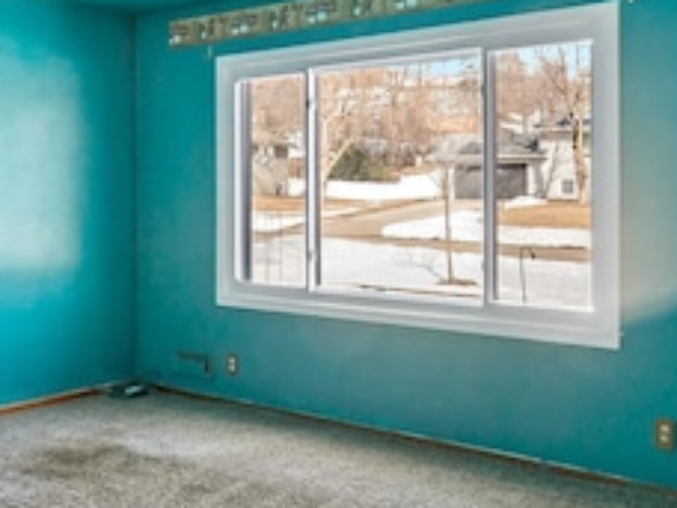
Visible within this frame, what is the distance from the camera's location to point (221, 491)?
403cm

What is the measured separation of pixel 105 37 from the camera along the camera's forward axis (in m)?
5.88

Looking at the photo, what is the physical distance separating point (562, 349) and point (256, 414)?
6.37 feet

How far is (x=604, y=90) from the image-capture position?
3.93m

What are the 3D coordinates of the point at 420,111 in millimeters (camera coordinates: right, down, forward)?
(437, -750, 4752)

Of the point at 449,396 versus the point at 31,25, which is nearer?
the point at 449,396

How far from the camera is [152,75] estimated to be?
5.96 metres

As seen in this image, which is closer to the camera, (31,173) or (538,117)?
(538,117)

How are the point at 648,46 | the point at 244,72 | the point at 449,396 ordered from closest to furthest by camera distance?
the point at 648,46
the point at 449,396
the point at 244,72

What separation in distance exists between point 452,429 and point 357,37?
209 cm

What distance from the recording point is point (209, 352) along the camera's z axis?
574 centimetres

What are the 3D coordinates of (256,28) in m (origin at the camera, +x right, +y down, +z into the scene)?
(-0.46, -1.31, 5.29)

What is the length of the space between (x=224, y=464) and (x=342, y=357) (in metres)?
0.94

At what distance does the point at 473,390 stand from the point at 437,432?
316 mm

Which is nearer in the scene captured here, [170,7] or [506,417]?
[506,417]

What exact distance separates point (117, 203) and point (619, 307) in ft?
11.1

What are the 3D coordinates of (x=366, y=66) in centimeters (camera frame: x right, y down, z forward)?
(16, -102, 493)

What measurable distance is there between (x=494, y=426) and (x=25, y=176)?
307 centimetres

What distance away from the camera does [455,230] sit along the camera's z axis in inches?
183

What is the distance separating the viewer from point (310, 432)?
16.2ft

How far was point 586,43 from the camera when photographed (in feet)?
13.2

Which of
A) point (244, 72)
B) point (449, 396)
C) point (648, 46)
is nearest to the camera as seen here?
point (648, 46)

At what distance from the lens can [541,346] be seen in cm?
422
